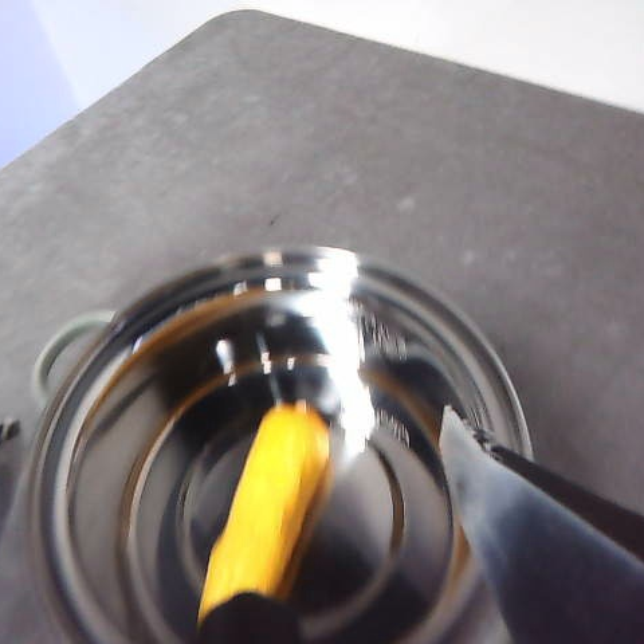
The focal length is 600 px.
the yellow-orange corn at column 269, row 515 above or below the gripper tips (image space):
below
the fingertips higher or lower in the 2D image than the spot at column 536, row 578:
higher
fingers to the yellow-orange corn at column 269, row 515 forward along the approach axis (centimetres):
14
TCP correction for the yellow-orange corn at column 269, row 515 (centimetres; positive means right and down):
2, 14
